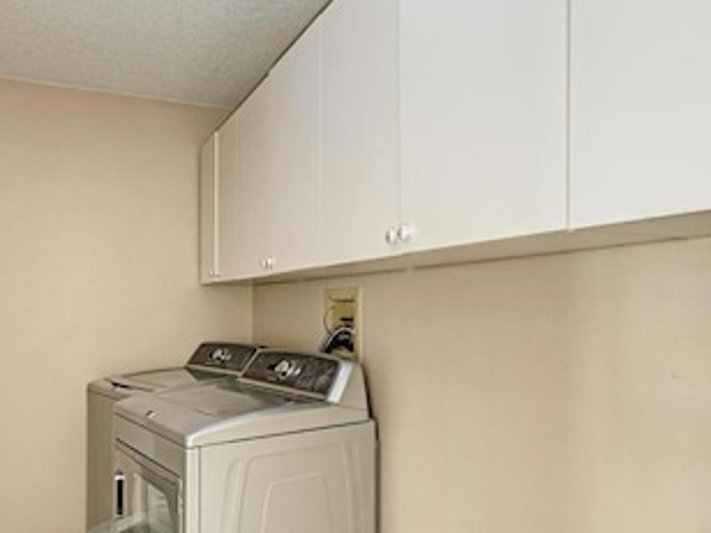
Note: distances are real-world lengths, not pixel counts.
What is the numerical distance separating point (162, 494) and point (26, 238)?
73.3 inches

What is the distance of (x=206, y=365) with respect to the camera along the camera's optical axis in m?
2.92

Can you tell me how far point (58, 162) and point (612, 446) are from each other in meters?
2.90

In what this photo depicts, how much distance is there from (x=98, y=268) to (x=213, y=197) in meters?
0.76

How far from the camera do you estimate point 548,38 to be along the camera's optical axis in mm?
1109

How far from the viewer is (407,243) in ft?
4.81

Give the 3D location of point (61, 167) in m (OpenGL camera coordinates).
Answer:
(-1.58, 0.52, -3.01)

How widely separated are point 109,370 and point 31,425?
48 cm

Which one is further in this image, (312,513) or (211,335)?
(211,335)

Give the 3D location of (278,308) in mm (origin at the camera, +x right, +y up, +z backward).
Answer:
(-435, -235, -3102)

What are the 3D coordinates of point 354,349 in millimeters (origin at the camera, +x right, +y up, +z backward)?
(-17, -336, -2280)

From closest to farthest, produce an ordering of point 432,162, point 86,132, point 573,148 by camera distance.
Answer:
point 573,148 → point 432,162 → point 86,132

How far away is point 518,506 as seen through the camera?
5.00 feet

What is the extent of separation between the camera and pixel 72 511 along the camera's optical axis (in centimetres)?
291

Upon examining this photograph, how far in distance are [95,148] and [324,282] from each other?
5.12 ft

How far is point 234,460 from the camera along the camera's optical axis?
163cm

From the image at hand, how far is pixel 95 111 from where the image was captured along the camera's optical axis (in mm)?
3111

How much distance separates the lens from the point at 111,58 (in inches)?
106

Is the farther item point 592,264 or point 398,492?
point 398,492

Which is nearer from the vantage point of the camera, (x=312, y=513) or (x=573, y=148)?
(x=573, y=148)

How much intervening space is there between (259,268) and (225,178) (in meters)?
0.68

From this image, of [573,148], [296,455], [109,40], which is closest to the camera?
[573,148]

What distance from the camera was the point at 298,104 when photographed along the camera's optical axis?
209 cm
